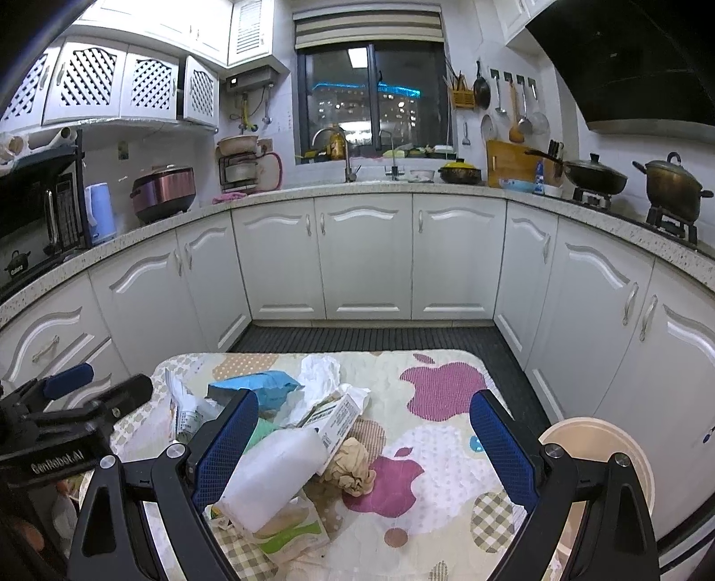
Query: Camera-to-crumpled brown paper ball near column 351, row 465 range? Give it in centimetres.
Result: 22.8 centimeters
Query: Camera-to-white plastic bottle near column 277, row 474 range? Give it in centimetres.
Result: 15.3 centimeters
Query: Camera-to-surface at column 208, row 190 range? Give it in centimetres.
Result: 147.7 centimeters
